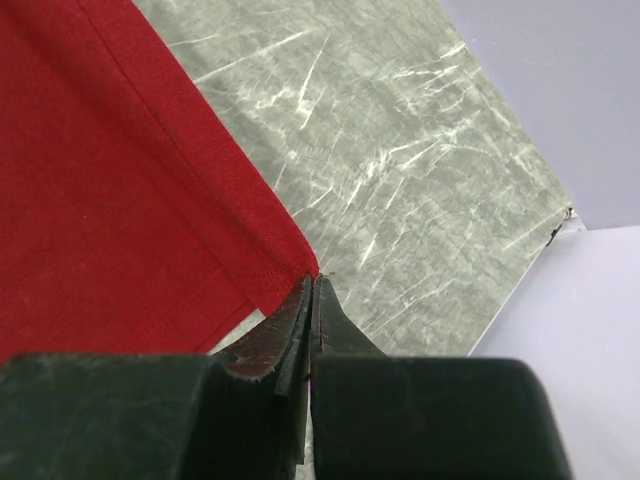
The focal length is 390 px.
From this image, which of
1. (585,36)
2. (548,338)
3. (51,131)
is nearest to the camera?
(51,131)

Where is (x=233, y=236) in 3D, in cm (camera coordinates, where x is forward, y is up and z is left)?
(21.5, 0.1, 5.2)

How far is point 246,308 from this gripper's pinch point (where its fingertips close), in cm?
9.1

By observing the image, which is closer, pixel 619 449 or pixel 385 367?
pixel 385 367

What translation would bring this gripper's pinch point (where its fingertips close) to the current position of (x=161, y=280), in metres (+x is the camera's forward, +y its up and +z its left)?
(0.061, -0.004, 0.084)

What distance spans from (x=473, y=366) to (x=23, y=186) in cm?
22.2

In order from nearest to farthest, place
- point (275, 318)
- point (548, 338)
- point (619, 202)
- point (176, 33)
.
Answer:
1. point (275, 318)
2. point (176, 33)
3. point (548, 338)
4. point (619, 202)

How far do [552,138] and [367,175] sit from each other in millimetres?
168

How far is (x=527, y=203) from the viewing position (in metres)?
0.316

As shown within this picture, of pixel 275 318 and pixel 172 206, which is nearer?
pixel 275 318

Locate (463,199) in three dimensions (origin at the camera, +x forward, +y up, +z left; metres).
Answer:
(0.291, 0.028, -0.100)

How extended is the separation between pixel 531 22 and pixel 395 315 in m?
0.218

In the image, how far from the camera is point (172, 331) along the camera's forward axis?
0.694ft

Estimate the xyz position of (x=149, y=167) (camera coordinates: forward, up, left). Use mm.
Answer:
(211, 38, 96)

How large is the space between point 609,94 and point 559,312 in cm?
15.9

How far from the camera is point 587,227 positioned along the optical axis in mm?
346

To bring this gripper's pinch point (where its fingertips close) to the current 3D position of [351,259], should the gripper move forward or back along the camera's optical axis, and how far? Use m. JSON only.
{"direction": "forward", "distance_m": 0.103}

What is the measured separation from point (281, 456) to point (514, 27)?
1.013 ft

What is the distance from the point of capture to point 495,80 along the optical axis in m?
0.308

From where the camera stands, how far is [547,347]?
0.283m

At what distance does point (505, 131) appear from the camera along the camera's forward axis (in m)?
0.311

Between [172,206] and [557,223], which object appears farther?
[557,223]

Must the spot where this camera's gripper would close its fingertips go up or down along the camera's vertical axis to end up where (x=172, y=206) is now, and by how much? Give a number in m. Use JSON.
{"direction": "up", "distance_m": 0.036}

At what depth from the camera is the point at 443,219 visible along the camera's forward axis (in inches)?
11.12

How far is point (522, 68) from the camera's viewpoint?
0.290 metres

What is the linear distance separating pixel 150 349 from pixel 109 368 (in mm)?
194

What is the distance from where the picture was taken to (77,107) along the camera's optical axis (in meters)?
0.199
